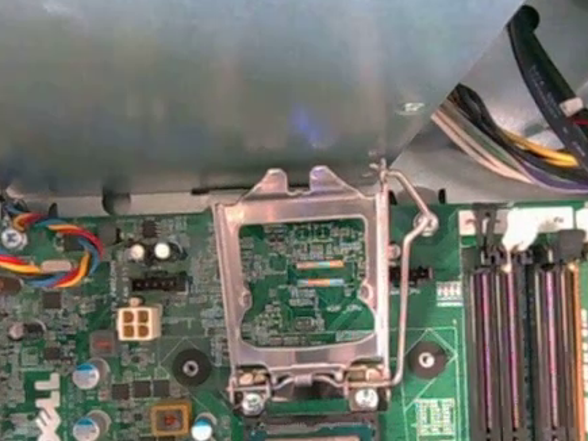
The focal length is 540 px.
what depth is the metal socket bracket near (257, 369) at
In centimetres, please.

I'd estimate 16.8 centimetres.

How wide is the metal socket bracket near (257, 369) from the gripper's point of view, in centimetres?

4.8 centimetres, roughly.

